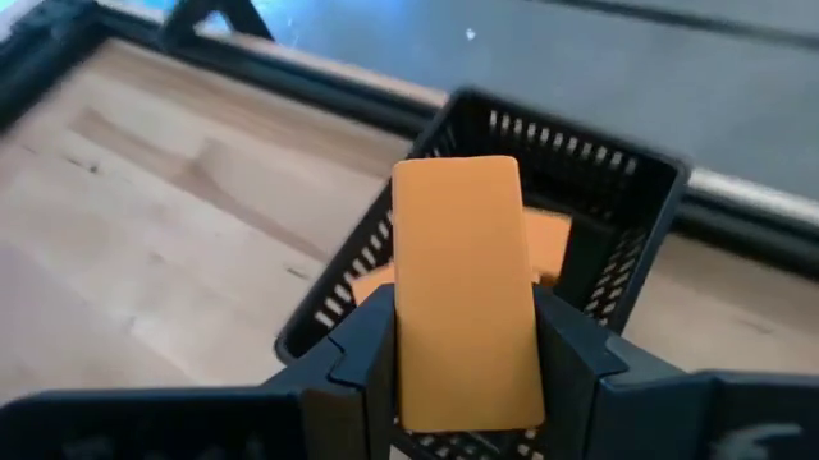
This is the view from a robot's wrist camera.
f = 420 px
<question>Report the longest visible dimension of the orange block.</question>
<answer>It measures roughly 57mm.</answer>
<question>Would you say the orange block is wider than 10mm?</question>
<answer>Yes.</answer>
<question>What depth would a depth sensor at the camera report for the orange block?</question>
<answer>I'd estimate 88mm.</answer>
